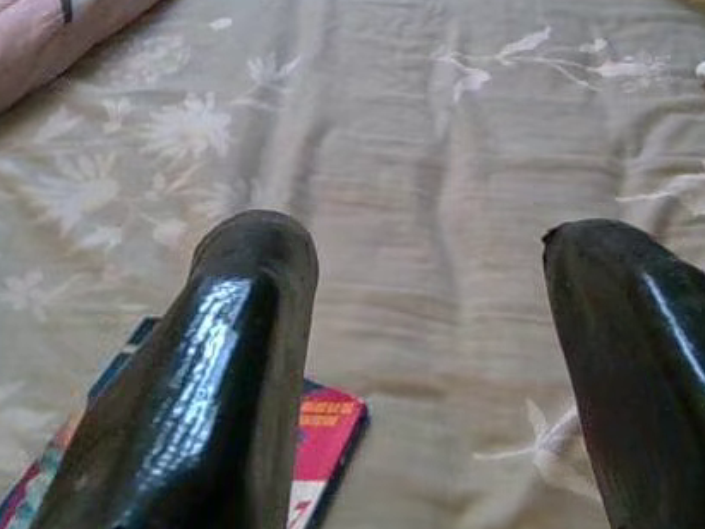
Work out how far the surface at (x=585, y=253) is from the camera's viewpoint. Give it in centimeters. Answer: 8.9 centimeters
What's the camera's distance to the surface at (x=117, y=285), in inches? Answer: 18.8 inches
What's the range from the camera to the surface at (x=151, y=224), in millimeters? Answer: 513 millimeters
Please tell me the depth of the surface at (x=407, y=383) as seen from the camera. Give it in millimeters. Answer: 417 millimeters
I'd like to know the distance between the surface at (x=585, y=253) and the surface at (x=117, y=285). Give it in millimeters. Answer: 431 millimeters
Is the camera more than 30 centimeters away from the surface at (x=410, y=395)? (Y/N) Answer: Y
